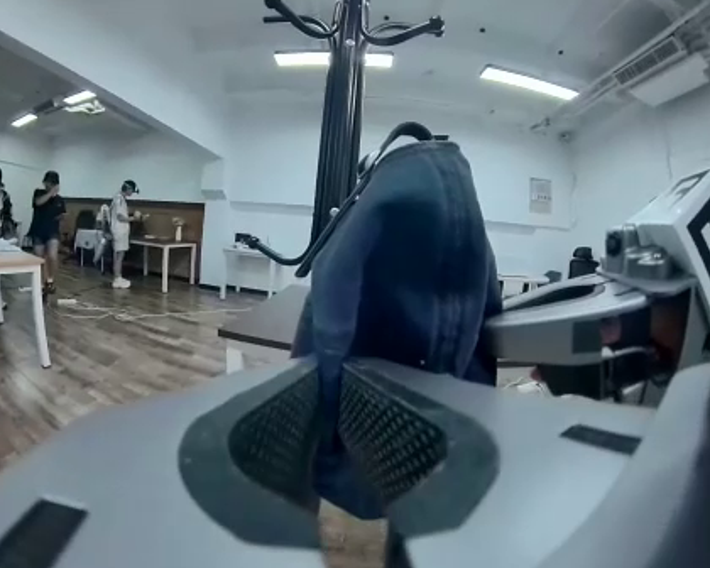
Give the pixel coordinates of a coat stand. column 352, row 49
